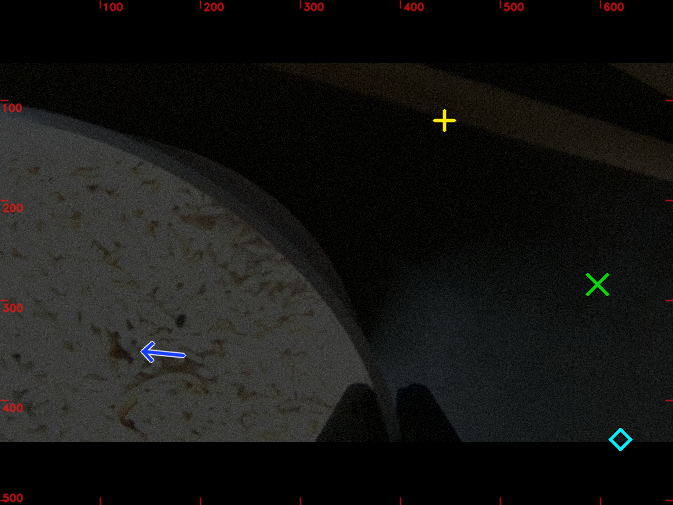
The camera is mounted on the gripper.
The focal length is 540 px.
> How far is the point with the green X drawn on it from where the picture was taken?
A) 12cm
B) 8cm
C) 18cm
A
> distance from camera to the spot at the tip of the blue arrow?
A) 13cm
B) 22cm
A
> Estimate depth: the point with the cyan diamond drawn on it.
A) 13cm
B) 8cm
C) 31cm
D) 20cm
A
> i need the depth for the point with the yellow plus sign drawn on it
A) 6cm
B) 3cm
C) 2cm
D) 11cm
D
